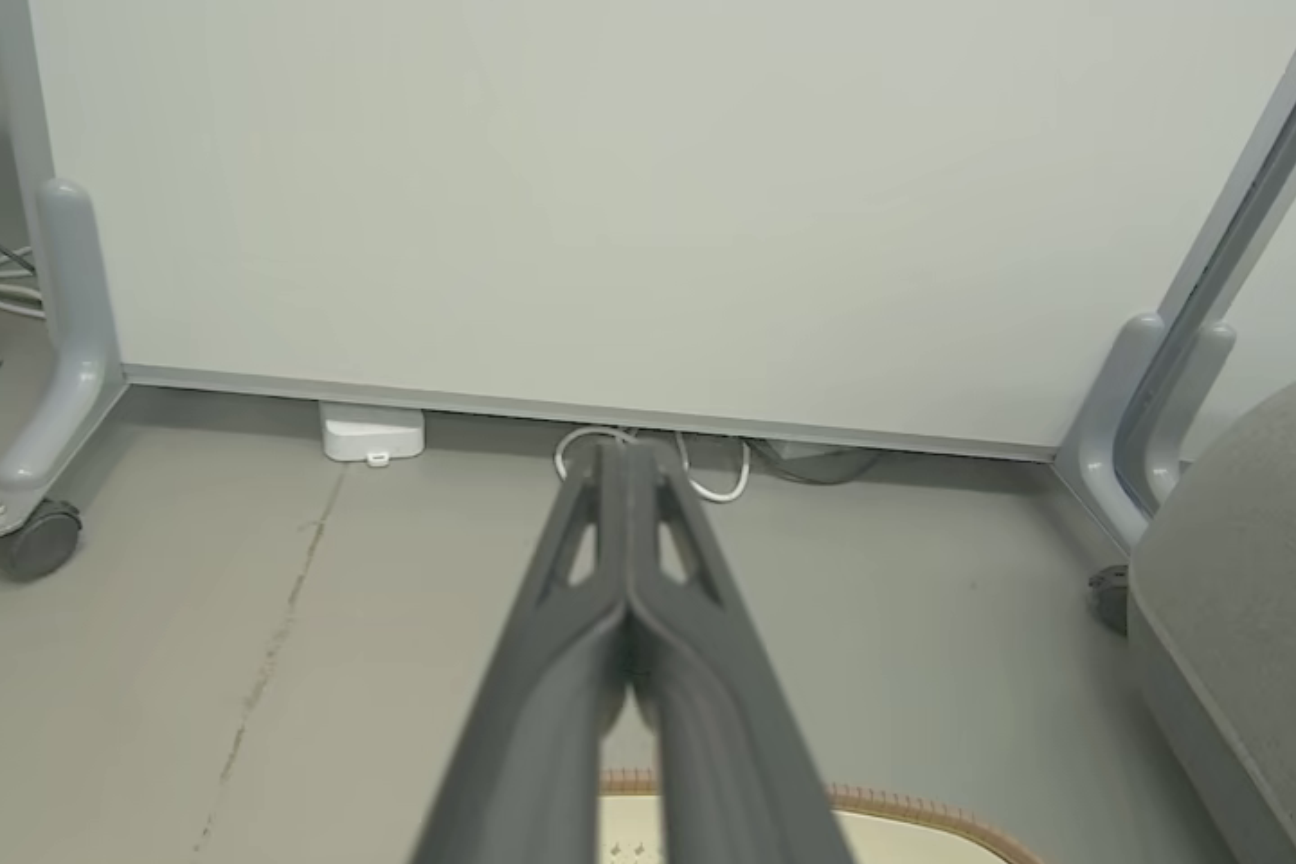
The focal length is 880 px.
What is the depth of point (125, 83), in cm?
63.7
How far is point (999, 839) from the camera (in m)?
0.431
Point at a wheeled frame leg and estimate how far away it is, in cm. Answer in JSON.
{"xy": [24, 526], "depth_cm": 63.5}
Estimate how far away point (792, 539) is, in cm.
84.2
